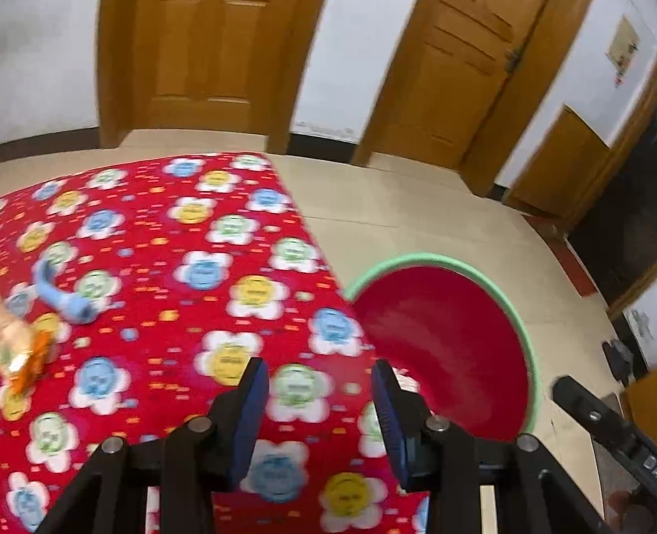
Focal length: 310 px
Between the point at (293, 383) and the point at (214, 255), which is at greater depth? the point at (214, 255)
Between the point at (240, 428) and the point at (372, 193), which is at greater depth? the point at (372, 193)
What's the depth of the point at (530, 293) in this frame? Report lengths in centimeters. 131.6 cm
